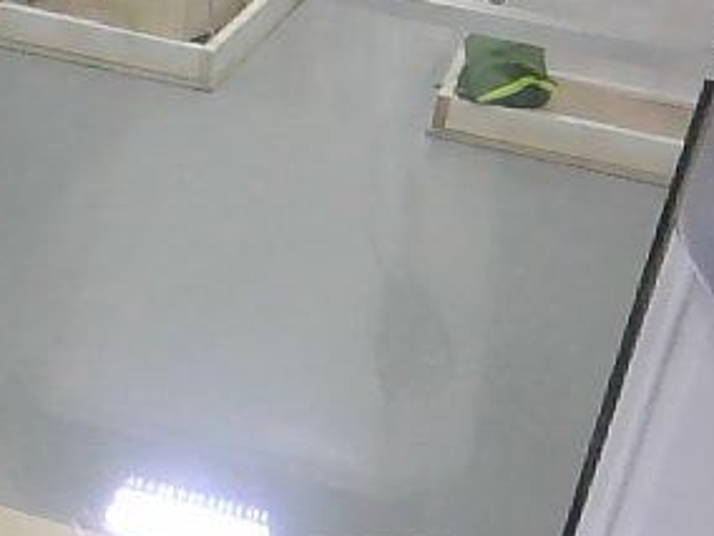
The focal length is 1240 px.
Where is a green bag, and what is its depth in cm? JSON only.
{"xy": [504, 74], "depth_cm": 49.5}
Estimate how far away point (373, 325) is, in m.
0.57
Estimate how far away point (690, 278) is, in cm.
50.1
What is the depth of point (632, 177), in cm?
50.7
